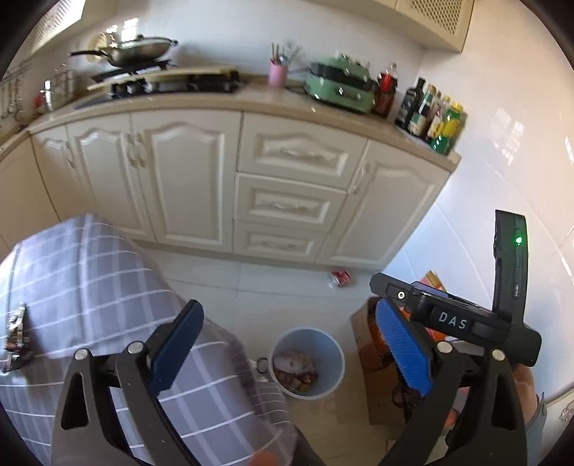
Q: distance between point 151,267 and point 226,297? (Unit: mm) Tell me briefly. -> Point 151,267 and point 226,297 sit about 779 mm from each other.
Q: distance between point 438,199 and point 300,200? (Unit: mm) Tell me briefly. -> Point 438,199 and point 300,200 sit about 605 mm from each other.
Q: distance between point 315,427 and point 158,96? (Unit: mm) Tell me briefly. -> Point 315,427 and point 158,96 sit about 1339 mm from each other.
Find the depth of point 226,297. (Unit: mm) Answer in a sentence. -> From the viewpoint of this photo, point 226,297 is 978 mm away.
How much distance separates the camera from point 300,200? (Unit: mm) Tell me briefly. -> Judging by eye, point 300,200 is 824 mm from the camera.
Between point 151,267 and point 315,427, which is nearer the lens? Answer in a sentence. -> Comparing point 315,427 with point 151,267, the nearer to the camera is point 151,267.
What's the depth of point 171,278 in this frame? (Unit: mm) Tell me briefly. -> The distance from the camera to point 171,278 is 965 mm.
